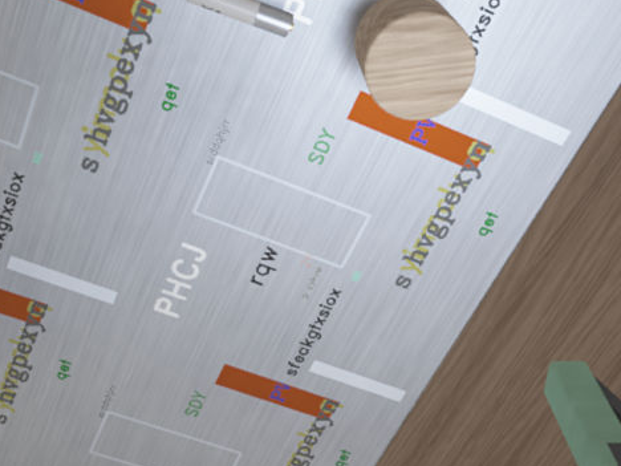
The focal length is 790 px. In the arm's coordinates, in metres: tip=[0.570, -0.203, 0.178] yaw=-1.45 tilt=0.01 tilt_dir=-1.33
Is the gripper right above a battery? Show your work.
Battery: at (240, 7)
Where the gripper would land: (267, 48)
Offset right in the picture ~ -0.011 m
Offset up in the picture ~ 0.019 m
Picture right, in the arm's axes = (cos(yaw), sin(yaw)) = (cos(-1.45), sin(-1.45)) = (0.121, -0.993)
Picture up, in the arm's axes = (-sin(yaw), cos(yaw)) = (0.993, 0.121)
Move = offset right * picture right + offset up * picture up = -0.011 * (0.121, -0.993) + 0.019 * (0.993, 0.121) = (0.018, 0.013) m
New position = tip + move = (0.570, -0.203) + (0.018, 0.013) = (0.588, -0.190) m
Length of the move = sqrt(0.018**2 + 0.013**2) = 0.022 m
Lined up (within 0.02 m)? 0.022 >= 0.02, so no
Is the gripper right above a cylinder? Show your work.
Cylinder: at (414, 56)
Where the gripper would land: (267, 48)
Offset right in the picture ~ 0.057 m
Offset up in the picture ~ 0.008 m
Picture right, in the arm's axes = (cos(yaw), sin(yaw)) = (cos(-1.45), sin(-1.45)) = (0.121, -0.993)
Picture up, in the arm's axes = (-sin(yaw), cos(yaw)) = (0.993, 0.121)
Move = offset right * picture right + offset up * picture up = 0.057 * (0.121, -0.993) + 0.008 * (0.993, 0.121) = (0.015, -0.056) m
New position = tip + move = (0.570, -0.203) + (0.015, -0.056) = (0.585, -0.259) m
Length of the move = sqrt(0.015**2 + (-0.056)**2) = 0.058 m
Lined up (within 0.02 m)? 0.058 >= 0.02, so no
